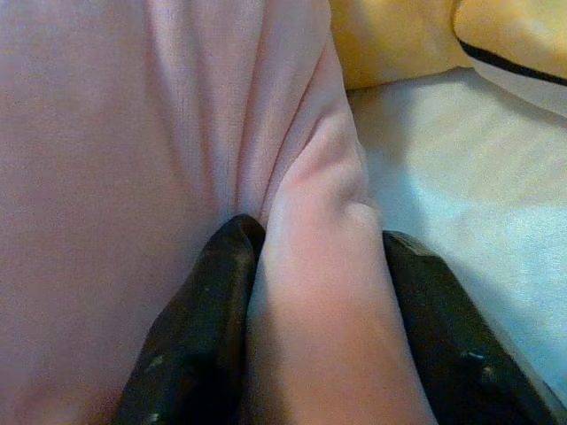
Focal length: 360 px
In the actual world, pixel <553, 113> is how far from pixel <441, 18>?

4.9cm

In the actual world, pixel <282, 304> is how far from pixel <162, 186>?

4.1cm

In the actual world, pixel <159, 227> is how far from pixel <37, 126>?

3.1cm

Give me the depth of pixel <282, 304>.

7.0cm

